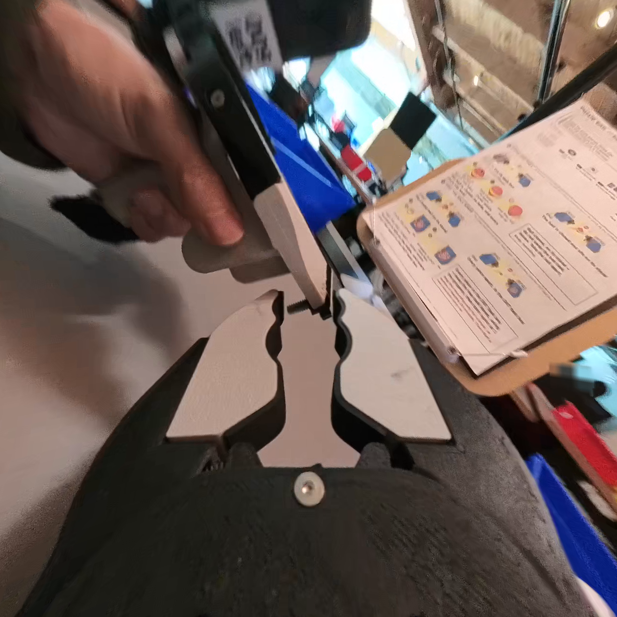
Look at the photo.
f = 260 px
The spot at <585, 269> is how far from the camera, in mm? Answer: 356 millimetres
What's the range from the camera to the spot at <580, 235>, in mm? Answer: 370 millimetres
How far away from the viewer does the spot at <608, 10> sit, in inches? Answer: 104.5 inches
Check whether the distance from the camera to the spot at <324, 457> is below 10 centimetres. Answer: no
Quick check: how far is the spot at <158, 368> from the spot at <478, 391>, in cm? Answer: 37.3 centimetres
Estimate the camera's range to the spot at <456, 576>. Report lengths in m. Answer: 0.040 metres
